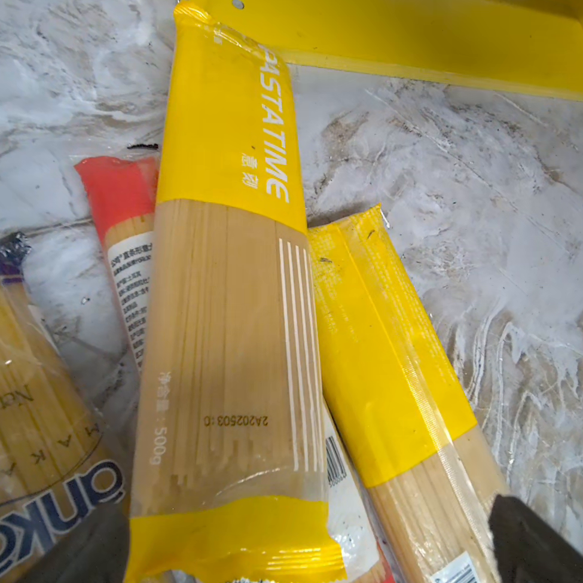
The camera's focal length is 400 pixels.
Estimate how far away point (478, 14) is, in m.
0.431
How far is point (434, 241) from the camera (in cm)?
31.3
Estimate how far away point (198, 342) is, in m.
0.171
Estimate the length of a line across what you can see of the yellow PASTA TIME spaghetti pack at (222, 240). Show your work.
Real size ≈ 28.8 cm
Edges: (214, 22), (236, 579)
Size in the image = √((236 − 214)² + (579 − 22)²) = 557 px
